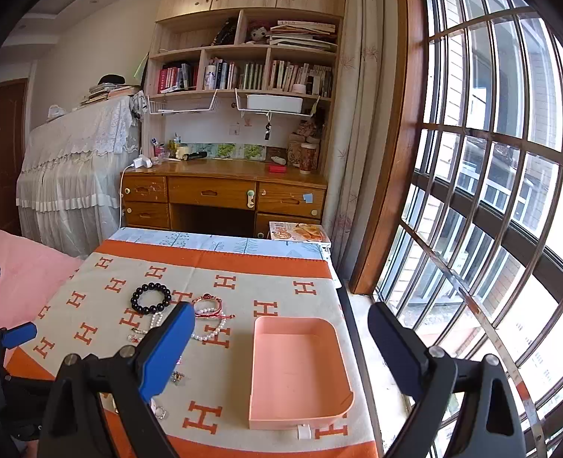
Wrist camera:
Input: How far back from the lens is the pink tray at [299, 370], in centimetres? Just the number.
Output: 30.1
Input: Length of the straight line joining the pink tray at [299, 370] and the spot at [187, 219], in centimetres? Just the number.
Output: 116.9
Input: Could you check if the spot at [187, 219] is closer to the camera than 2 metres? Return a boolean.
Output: true
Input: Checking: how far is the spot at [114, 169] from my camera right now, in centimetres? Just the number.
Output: 111.3
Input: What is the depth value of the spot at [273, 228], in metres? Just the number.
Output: 0.966
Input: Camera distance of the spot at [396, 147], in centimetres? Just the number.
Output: 72.7
